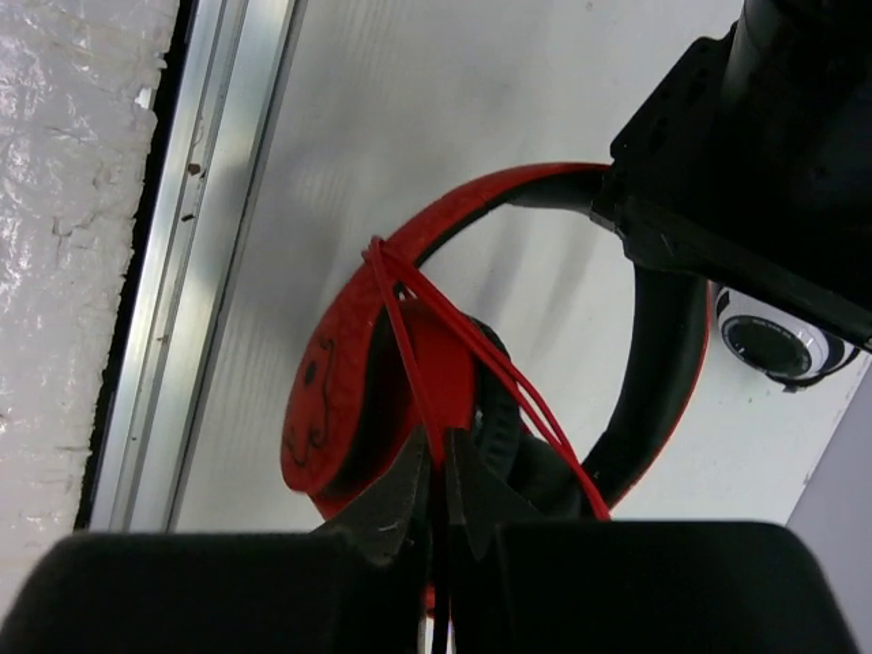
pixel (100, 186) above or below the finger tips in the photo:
above
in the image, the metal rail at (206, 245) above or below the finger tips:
above
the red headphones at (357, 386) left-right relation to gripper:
left
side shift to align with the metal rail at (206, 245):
left 11 centimetres
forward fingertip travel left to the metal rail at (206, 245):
12 centimetres
